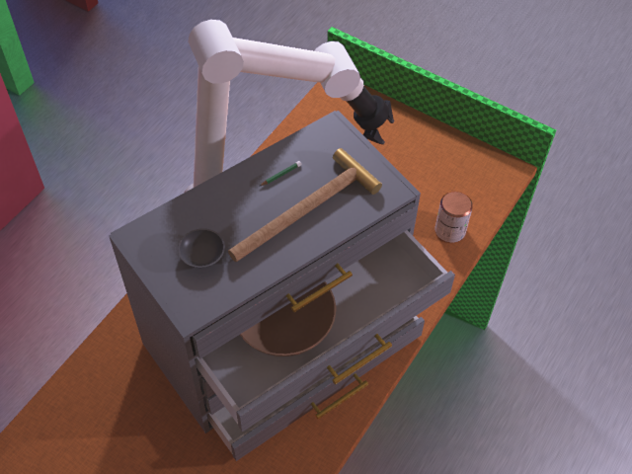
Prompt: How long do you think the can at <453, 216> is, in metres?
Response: 0.12 m

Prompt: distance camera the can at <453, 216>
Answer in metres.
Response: 2.03 m

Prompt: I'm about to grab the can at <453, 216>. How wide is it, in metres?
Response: 0.07 m

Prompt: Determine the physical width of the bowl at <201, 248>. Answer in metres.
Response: 0.08 m

